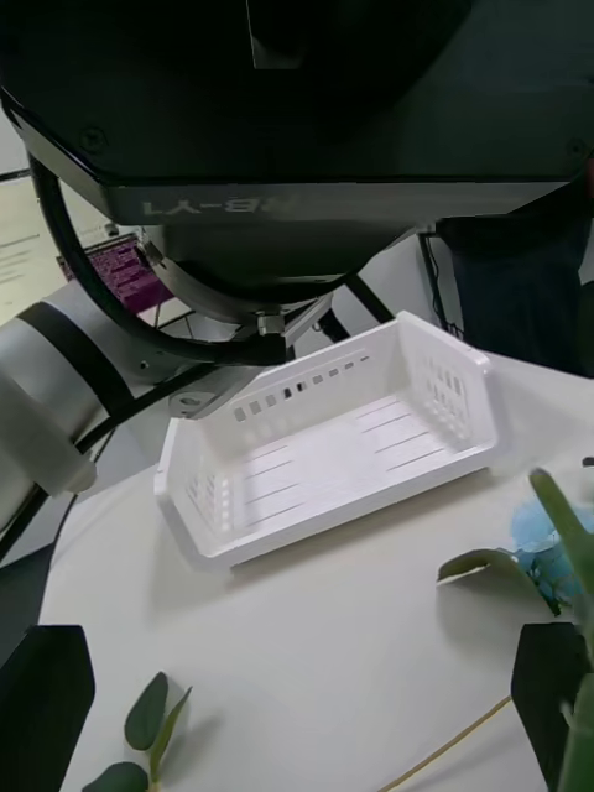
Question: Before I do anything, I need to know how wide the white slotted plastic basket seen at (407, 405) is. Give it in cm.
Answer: ~35.8 cm

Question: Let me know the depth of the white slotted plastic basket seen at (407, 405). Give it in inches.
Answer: ~27.0 in

